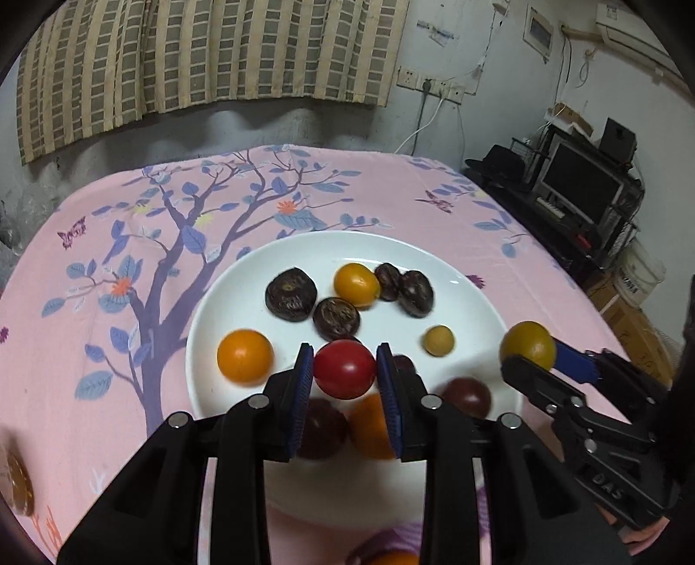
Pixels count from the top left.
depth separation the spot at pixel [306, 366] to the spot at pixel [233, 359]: 1.8 in.
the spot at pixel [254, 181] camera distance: 14.6 in.
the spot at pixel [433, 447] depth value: 2.4 in.
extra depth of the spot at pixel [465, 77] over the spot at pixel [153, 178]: 17.8 in.
